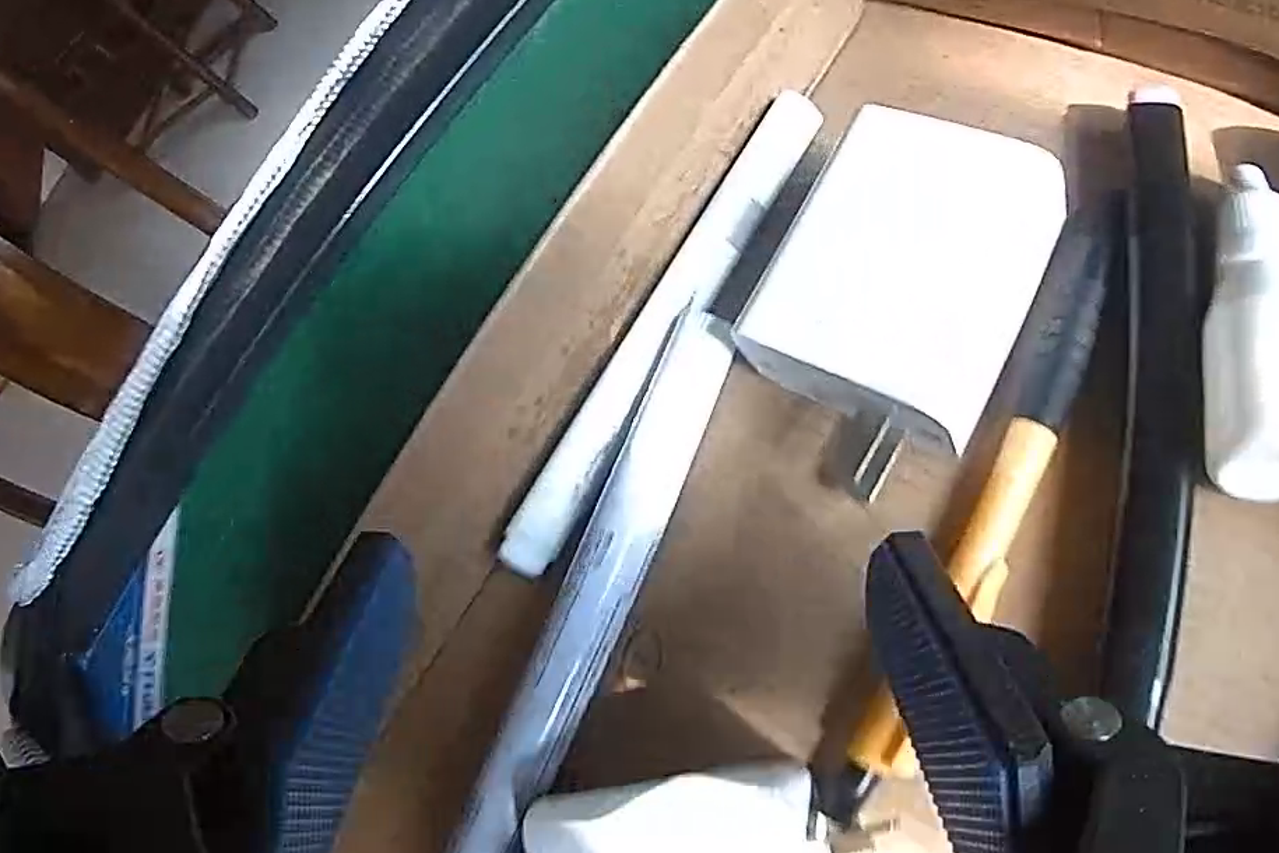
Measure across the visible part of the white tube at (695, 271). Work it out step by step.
Real size ≈ 12.4 cm
Edges: (513, 569), (803, 96)
Size in the image = √((803 − 513)² + (569 − 96)²) = 555 px
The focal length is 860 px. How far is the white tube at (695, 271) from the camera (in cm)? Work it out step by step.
Depth = focal length × real size / size in the image = 860 × 12.4 / 555 = 19.2 cm
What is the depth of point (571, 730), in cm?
15.6
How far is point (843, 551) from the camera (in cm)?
15.5
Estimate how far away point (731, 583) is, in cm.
16.2
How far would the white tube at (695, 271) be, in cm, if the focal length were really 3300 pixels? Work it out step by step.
Depth = focal length × real size / size in the image = 3300 × 12.4 / 555 = 73.7 cm
